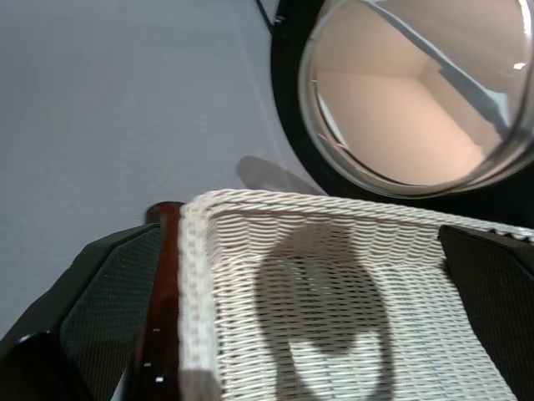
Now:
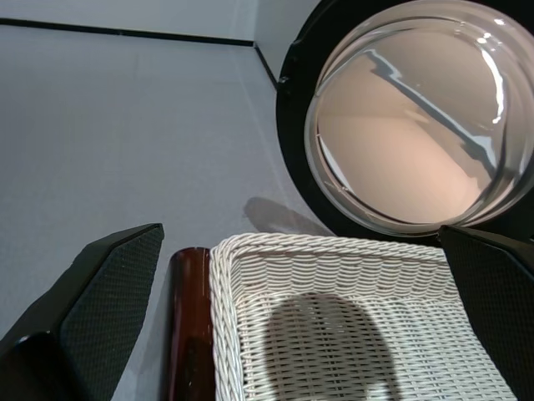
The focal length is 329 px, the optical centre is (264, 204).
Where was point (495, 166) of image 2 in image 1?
[508, 125]
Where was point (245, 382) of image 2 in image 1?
[221, 352]
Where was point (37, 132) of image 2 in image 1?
[12, 79]
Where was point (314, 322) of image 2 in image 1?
[300, 289]
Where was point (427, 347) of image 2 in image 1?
[420, 317]
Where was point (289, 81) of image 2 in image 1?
[285, 22]
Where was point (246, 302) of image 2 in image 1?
[225, 265]
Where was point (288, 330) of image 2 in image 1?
[271, 296]
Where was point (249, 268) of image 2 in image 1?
[229, 228]
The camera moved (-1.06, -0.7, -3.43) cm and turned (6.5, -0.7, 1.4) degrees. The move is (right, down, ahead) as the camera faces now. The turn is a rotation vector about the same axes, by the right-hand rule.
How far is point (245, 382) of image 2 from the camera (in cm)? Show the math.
In image 1: (221, 352)
Lens distortion: small
Corrected for the turn = (221, 352) rotated by (-6.5, 0.7, -1.4) degrees = (227, 400)
Disparity in x = 227 − 245 = -18 px
Pixels from centre = 227 − 264 = -37 px
Depth = (focal length × move right − pixels from centre × move ahead) / disparity = (329 × (-1.06) − (-37) × (-3.43)) / (-18) = (-348.74 − 126.91) / (-18) = -475.65 / (-18) = 26.4 cm
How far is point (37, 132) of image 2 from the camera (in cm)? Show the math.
In image 1: (12, 79)
Lens distortion: small
Corrected for the turn = (12, 79) rotated by (-6.5, 0.7, -1.4) degrees = (24, 127)
Disparity in x = 24 − 37 = -13 px
Pixels from centre = 24 − 264 = -240 px
Depth = (focal length × move right − pixels from centre × move ahead) / disparity = (329 × (-1.06) − (-240) × (-3.43)) / (-13) = (-348.74 − 823.2) / (-13) = -1171.94 / (-13) = 90.1 cm
